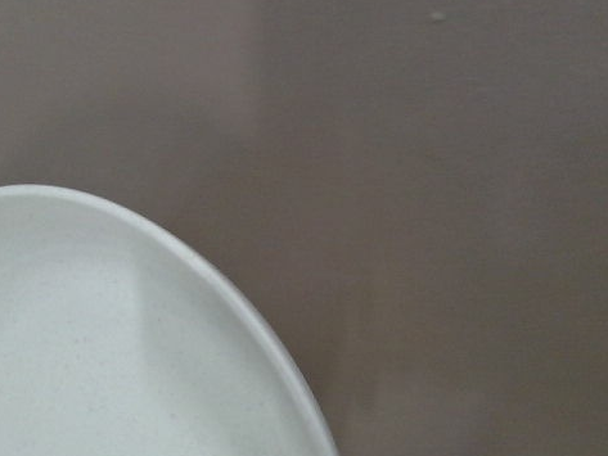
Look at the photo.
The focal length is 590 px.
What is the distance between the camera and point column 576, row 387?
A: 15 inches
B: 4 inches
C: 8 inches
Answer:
C
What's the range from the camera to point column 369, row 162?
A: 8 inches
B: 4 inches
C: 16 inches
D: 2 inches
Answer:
A
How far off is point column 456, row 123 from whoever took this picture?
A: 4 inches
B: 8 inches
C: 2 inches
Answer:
B
